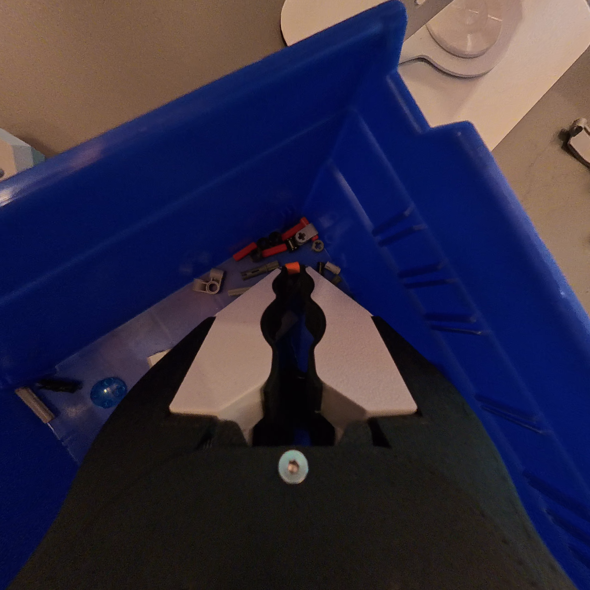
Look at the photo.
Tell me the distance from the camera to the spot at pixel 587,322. Estimated at 6.7 cm.
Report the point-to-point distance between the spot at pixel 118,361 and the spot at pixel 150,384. Just about 9.1 cm.
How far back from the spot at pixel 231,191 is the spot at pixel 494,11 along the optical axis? About 9.0 cm further away.
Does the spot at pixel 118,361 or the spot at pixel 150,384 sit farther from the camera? The more distant is the spot at pixel 118,361.
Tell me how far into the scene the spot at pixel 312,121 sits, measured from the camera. Somewhere near 7.9 cm.
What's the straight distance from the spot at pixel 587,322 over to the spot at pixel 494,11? 24.5 cm
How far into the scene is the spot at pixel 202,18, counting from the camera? Estimated at 15.4 cm.
